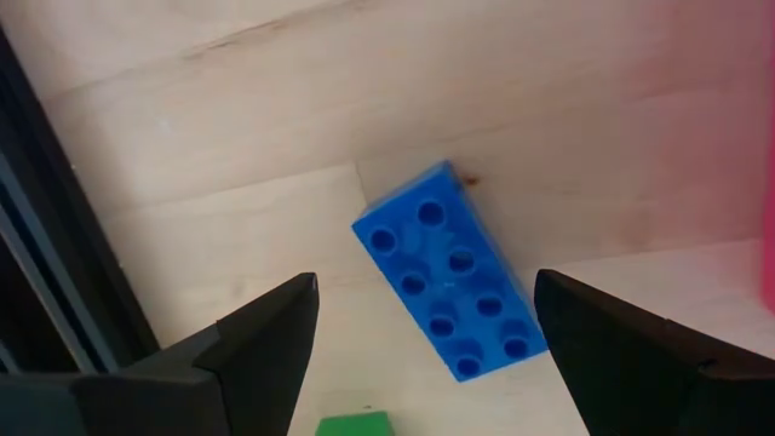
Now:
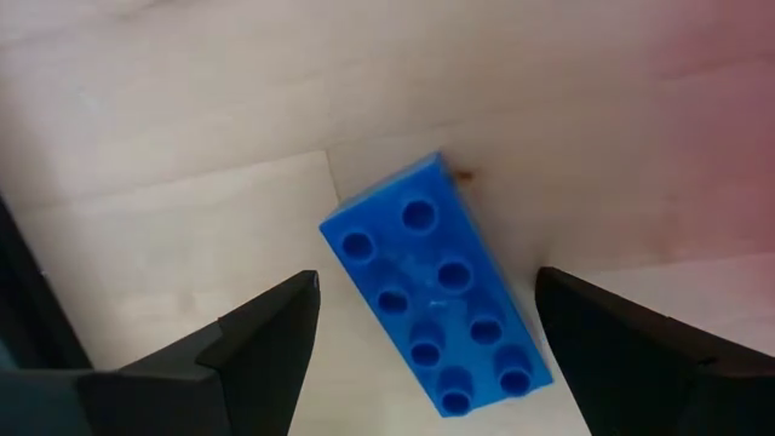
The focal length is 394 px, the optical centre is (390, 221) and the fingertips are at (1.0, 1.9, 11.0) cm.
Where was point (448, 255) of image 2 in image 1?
[456, 245]
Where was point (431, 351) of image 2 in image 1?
[446, 325]
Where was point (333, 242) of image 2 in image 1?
[363, 238]
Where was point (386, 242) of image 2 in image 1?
[406, 237]
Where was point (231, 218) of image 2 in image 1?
[277, 219]
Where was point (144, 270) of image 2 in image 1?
[205, 262]
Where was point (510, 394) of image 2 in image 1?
[513, 358]
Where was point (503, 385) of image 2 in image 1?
[506, 351]
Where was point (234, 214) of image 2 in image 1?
[279, 216]
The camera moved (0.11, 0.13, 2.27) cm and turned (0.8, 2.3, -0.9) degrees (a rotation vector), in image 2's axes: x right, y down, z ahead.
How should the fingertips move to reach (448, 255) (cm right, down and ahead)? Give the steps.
In image 1: (456, 245)
Lens distortion: small
Without the rotation = (456, 245) rotated by (-0.8, -2.3, 0.9) degrees = (439, 251)
Disparity in x = 439 - 448 = -9 px, too small to triangulate
Estimated depth ~ 9.2 cm
Right of the camera = (x - centre x) * depth / focal length = (448 - 390) * 9.2 / 394 = 1.4 cm
Down from the camera = (y - centre y) * depth / focal length = (255 - 221) * 9.2 / 394 = 0.8 cm
From the fingertips = (right, down, depth) - fingertips = (1.4, 0.8, 9.2) - (1.0, 1.9, 11.0) = (0.4, -1.1, -1.8) cm
Is that point where the fingertips would close? maybe
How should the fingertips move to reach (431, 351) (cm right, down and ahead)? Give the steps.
In image 1: (446, 325)
Lens distortion: small
Without the rotation = (446, 325) rotated by (-0.8, -2.3, 0.9) degrees = (428, 331)
Disparity in y = 331 - 351 = -20 px
Pixels from centre = 331 - 221 = 110 px
Depth = (focal length * move down - pixels from centre * move ahead) / disparity = (394 * 0.13 - 110 * 2.27) / (-20) = (51.22 - 249.7) / (-20) = -198.48 / (-20) = 9.9 cm
Right of the camera = (x - centre x) * depth / focal length = (431 - 390) * 9.9 / 394 = 1.0 cm
Down from the camera = (y - centre y) * depth / focal length = (351 - 221) * 9.9 / 394 = 3.3 cm
From the fingertips = (right, down, depth) - fingertips = (1.0, 3.3, 9.9) - (1.0, 1.9, 11.0) = (0.0, 1.4, -1.1) cm
Is that point where the fingertips would close? yes
